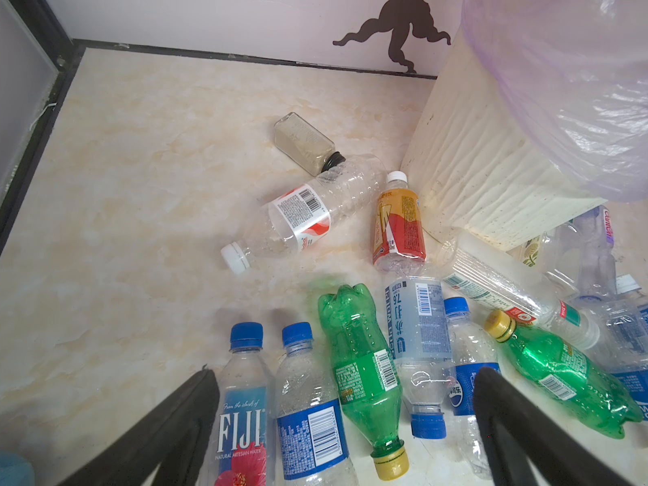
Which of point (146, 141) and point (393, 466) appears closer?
point (393, 466)

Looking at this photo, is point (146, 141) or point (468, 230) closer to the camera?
point (468, 230)

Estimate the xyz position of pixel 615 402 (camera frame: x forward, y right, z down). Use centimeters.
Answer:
(27.5, 31.2, 16.0)

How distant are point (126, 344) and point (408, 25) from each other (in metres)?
0.652

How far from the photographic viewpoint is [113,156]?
1.212 ft

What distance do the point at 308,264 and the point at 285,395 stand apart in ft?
0.465

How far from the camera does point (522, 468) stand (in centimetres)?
7.6

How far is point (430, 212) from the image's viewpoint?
1.172 ft

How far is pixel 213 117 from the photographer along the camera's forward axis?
1.381ft

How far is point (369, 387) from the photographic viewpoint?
24.2cm

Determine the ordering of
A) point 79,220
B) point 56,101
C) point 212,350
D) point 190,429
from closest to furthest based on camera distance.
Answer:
point 190,429
point 212,350
point 79,220
point 56,101

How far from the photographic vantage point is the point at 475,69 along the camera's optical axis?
0.229m

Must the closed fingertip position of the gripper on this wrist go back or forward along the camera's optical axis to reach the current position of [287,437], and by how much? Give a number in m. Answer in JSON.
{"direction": "forward", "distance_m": 0.131}

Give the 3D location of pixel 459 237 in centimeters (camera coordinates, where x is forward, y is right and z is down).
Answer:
(32.7, 16.9, -0.6)

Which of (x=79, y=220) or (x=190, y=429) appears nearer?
(x=190, y=429)

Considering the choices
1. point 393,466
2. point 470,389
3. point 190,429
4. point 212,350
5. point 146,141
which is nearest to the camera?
point 190,429

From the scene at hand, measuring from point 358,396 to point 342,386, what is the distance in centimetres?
1.7

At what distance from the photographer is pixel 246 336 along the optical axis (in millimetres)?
262

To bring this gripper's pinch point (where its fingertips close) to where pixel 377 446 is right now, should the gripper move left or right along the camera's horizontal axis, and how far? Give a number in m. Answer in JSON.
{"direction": "right", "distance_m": 0.041}

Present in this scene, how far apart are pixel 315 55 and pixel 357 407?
566mm

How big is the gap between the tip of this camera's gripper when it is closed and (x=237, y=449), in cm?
17.3

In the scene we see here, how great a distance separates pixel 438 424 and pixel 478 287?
142 mm

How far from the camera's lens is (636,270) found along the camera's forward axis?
1.364 ft

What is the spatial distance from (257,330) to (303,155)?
0.742 ft

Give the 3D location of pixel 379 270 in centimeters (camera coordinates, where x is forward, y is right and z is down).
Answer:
(34.5, 7.2, 3.3)

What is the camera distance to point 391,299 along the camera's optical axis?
0.301 metres

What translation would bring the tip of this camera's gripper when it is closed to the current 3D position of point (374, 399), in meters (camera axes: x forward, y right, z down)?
(0.143, 0.038, 0.080)
